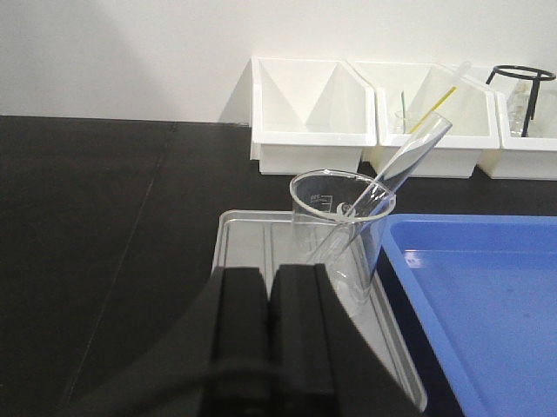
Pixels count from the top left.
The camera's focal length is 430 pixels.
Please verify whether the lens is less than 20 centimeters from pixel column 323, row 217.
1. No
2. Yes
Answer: 1
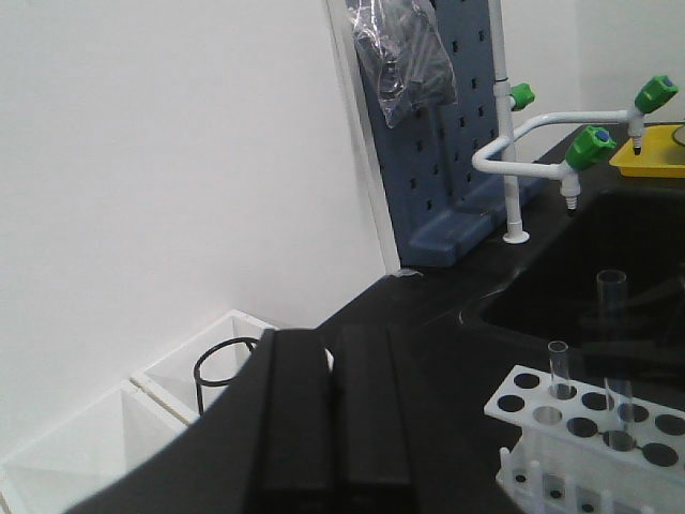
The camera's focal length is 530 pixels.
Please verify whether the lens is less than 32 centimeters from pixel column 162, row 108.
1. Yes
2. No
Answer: 2
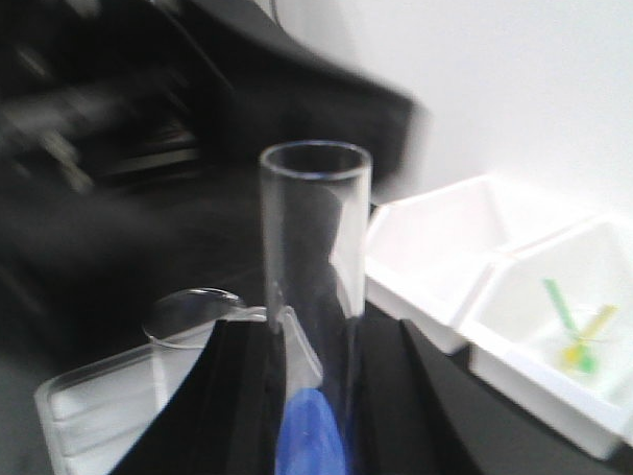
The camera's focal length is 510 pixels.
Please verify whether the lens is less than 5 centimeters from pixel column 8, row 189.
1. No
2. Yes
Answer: 1
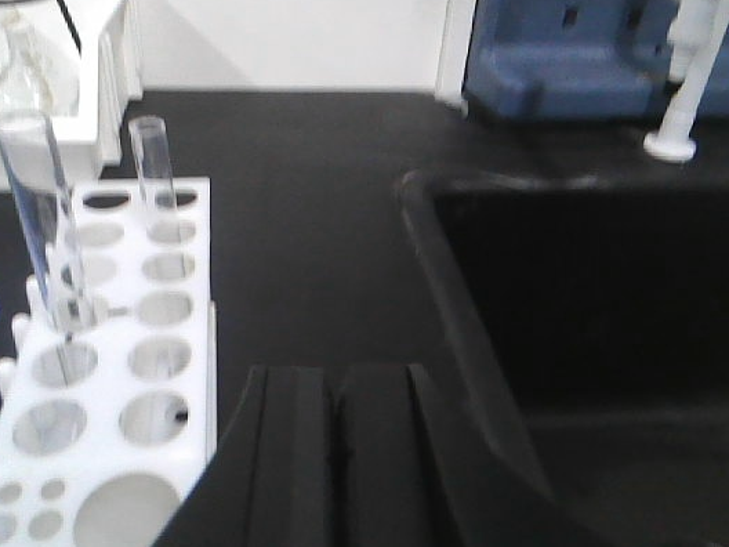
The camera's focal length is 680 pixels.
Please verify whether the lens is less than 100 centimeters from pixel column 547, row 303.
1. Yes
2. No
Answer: 1
